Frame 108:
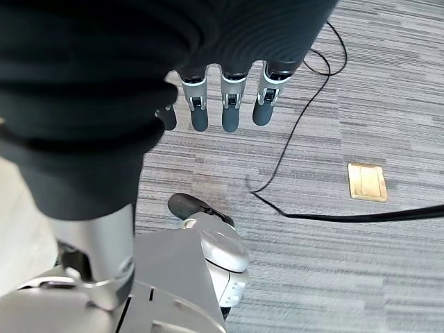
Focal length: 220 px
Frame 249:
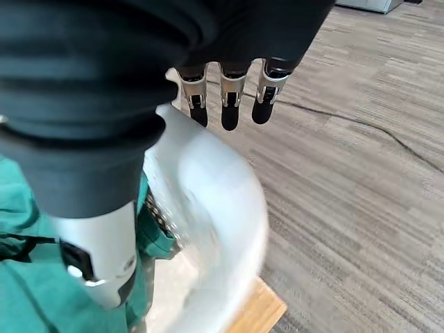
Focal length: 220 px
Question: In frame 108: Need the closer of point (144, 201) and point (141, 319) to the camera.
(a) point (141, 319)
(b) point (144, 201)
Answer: (a)

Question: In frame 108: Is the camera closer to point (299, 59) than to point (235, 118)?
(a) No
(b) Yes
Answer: (b)

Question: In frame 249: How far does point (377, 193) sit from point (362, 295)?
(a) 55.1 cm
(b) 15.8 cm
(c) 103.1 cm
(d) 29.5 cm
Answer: (d)

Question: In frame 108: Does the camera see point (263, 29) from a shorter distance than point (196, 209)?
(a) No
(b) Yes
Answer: (b)

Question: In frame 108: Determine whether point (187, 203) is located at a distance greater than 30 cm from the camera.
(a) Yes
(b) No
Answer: (a)

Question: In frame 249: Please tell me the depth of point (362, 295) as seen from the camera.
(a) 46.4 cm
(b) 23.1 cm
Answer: (a)

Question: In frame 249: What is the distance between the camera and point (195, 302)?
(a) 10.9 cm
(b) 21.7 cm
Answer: (a)

